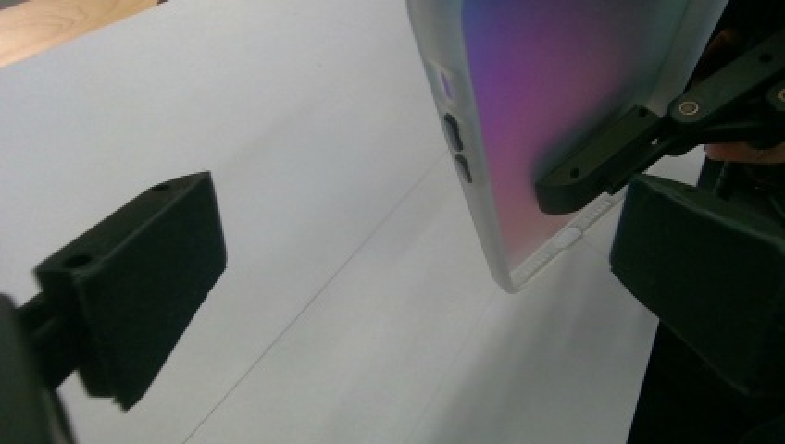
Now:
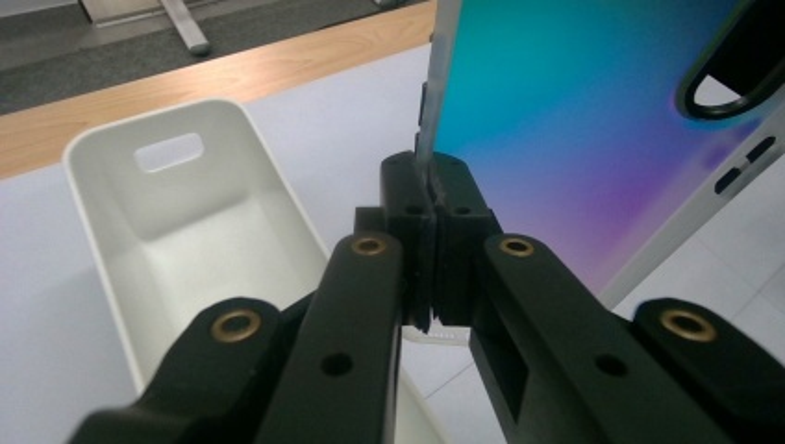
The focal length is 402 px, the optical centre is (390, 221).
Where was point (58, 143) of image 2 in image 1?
out of view
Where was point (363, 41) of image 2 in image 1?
[59, 20]
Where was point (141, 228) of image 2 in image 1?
out of view
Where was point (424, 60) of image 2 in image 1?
[139, 31]
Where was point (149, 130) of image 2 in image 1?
out of view
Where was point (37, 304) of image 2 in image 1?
out of view
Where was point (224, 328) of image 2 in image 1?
on the gripper
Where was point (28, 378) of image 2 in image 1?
out of view
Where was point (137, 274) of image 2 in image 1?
out of view
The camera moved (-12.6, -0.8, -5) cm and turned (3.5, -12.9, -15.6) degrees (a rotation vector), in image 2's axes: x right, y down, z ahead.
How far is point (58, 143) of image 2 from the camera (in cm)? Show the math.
Same point in image 1: out of view, so can't triangulate
Estimated depth: about 34.5 cm
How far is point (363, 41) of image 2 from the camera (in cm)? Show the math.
Same point in image 1: (59, 20)
Lens distortion: small
Without the rotation = (59, 20) rotated by (-3.5, 12.9, 15.6) degrees = (245, 14)
Parallax in x = 245 - 363 = -118 px
Pixels from centre = 245 - 390 = -145 px
Depth = (focal length * move right - pixels from centre * move ahead) / parallax = (402 * (-12.6) - (-145) * (-5)) / (-118) = (-5065.2 - 725) / (-118) = -5790.2 / (-118) = 49.1 cm
